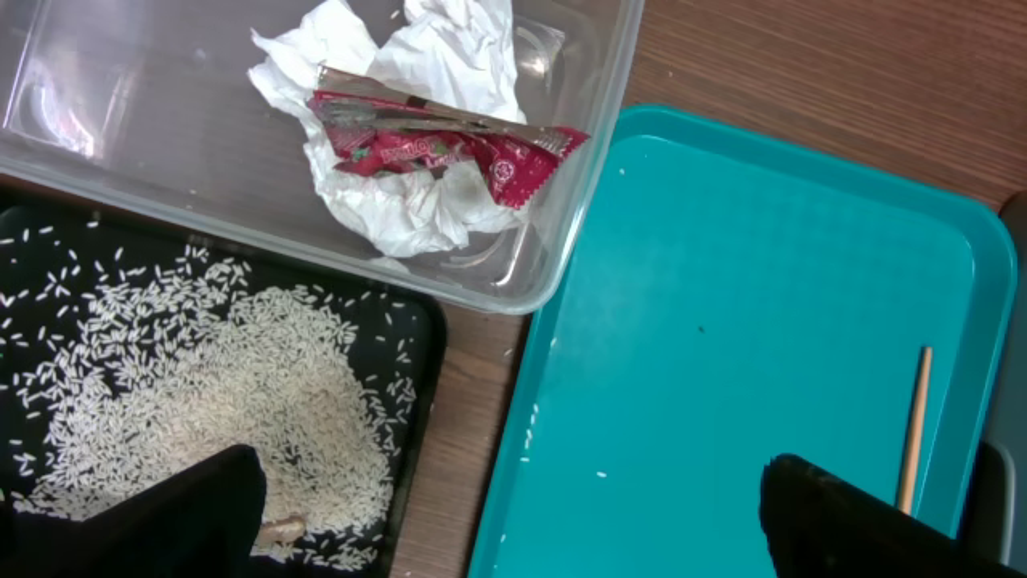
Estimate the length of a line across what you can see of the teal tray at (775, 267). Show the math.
Real span ~ 30.1 cm
Edges: (531, 333), (974, 447)
Span in pixels = sqrt((974 - 531)**2 + (447 - 333)**2) = 457 px
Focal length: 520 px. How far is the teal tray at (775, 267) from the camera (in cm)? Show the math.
Depth = focal length * real span / span in pixels = 520 * 30.1 / 457 = 34.2 cm
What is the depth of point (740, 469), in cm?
33.3
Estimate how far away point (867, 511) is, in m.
0.07
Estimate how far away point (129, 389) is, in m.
0.29
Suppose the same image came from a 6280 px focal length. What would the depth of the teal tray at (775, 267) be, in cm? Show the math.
Depth = focal length * real span / span in pixels = 6280 * 30.1 / 457 = 413.6 cm
